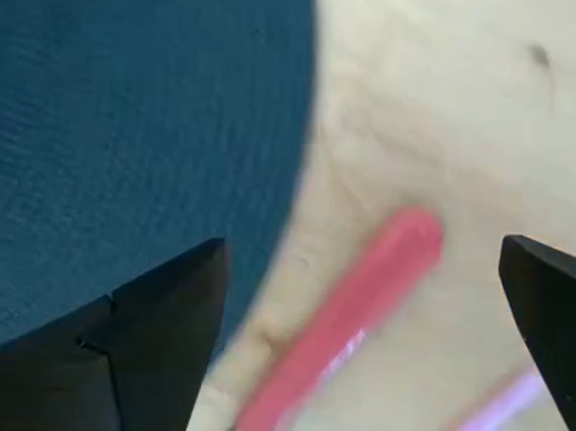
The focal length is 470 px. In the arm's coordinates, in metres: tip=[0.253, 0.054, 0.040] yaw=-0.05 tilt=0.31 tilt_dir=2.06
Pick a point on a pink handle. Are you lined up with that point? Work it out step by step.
Pink handle: pixel (400, 257)
Going straight down, the gripper lands at: (373, 216)
Gap right in the image: about 0.010 m
Gap up in the image: about -0.014 m
Image right, in the arm's axes = (cos(yaw), sin(yaw)) = (cos(-0.05), sin(-0.05)) = (0.999, -0.050)
Image up, in the arm's axes = (-sin(yaw), cos(yaw)) = (0.050, 0.999)
Move = gap right * image right + gap up * image up = 0.010 * (0.999, -0.050) + (-0.014) * (0.050, 0.999) = (0.009, -0.014) m
Goal = tip + move = (0.253, 0.054) + (0.009, -0.014) = (0.262, 0.040) m
Distance to move = sqrt(0.009^2 + (-0.014)^2) = 0.017 m
Lined up (within 0.02 m)? 0.017 < 0.02, so yes
